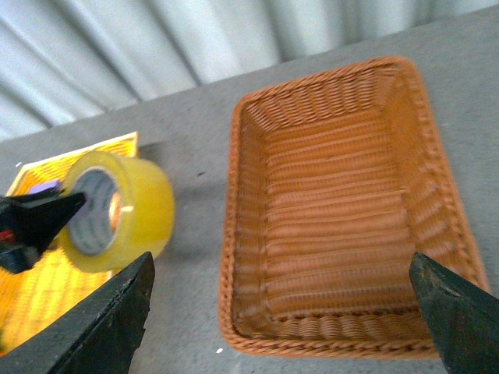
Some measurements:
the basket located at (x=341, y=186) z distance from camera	39.6 cm.
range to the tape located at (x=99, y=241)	29.1 cm.
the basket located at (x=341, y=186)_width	24.4 cm.
